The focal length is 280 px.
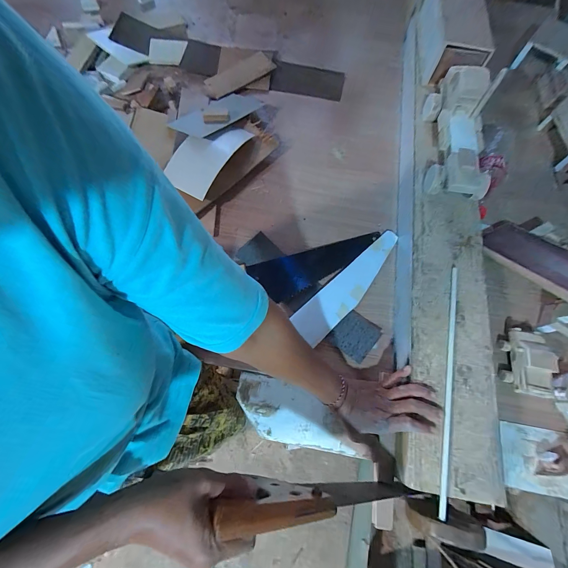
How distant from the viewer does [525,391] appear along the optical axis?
1.402 ft

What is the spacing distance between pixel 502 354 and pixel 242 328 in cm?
46.9

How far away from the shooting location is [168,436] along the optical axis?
38.9 cm

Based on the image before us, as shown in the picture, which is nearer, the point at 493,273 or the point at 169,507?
the point at 169,507

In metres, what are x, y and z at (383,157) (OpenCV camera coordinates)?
(0.221, -0.281, 0.613)

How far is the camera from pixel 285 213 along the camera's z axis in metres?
0.555

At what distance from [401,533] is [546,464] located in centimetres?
88.5

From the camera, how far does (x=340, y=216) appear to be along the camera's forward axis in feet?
1.838

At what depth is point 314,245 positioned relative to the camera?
1.736ft

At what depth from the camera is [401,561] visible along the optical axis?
96.1 cm

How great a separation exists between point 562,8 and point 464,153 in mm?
1026

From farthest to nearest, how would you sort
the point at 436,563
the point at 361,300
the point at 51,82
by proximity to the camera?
the point at 436,563, the point at 361,300, the point at 51,82

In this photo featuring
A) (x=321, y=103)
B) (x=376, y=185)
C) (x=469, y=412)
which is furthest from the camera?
(x=321, y=103)

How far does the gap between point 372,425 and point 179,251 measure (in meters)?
0.353

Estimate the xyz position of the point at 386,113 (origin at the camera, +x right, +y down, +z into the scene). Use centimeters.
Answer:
(24.4, -40.5, 65.8)

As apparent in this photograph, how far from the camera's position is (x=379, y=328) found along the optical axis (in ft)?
1.570

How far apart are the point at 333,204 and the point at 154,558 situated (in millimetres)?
1272

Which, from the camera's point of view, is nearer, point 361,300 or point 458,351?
point 458,351

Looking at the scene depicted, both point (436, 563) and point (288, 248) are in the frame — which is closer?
point (288, 248)

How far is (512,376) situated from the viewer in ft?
1.465

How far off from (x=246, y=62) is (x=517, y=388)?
92.2 cm

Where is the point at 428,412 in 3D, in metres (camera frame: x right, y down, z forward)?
(0.190, 0.169, 0.365)

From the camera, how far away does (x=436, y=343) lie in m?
0.402
